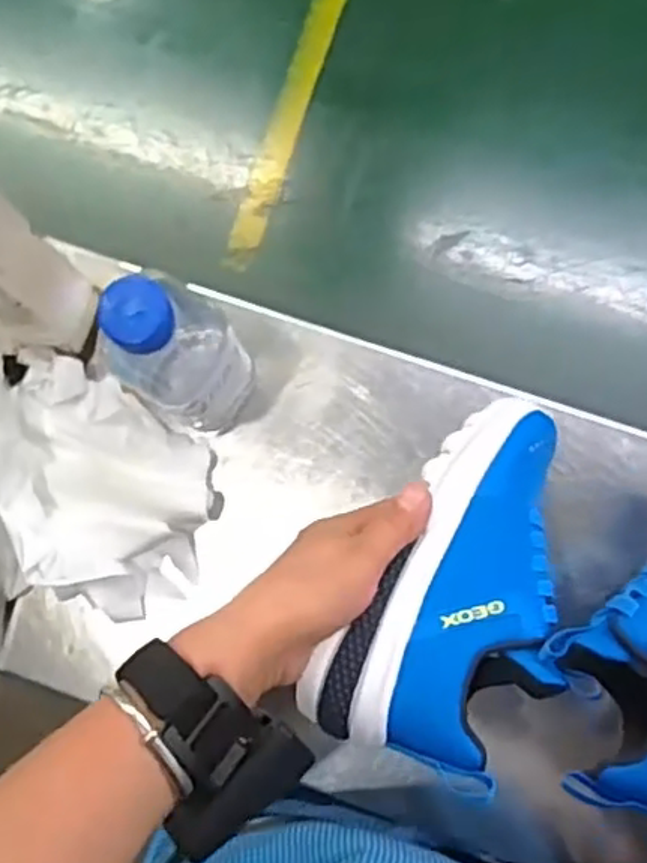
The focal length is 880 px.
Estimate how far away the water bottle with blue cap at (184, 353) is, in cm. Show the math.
Endpoints: (101, 292), (244, 409)
Real span ≈ 9.7 cm
Span in pixels = √((244 - 101)² + (409 - 292)²) = 185 px
Depth = focal length · real span / span in pixels = 880 · 9.7 / 185 = 46.1 cm
